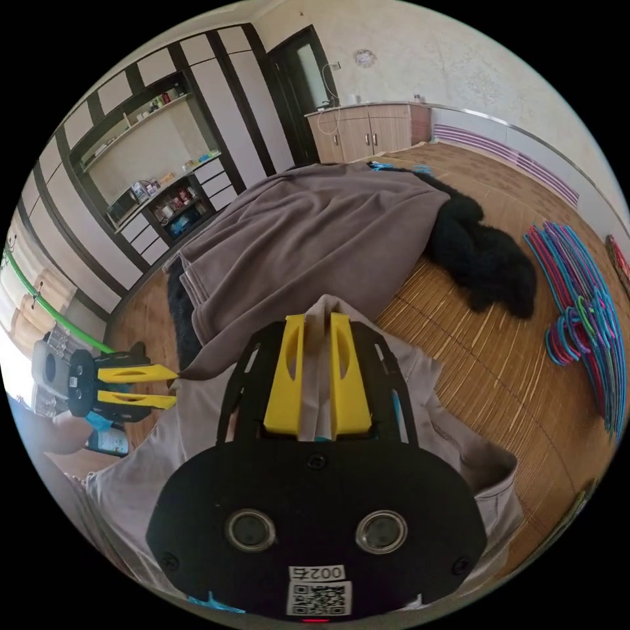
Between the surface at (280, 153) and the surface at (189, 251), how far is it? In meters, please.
about 3.384m
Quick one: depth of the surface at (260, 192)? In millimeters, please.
about 551mm
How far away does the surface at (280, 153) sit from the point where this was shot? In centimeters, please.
about 245.7cm
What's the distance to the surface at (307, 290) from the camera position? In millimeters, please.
about 275mm
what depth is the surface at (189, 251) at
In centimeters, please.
about 46.1cm
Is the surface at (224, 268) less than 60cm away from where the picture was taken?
yes
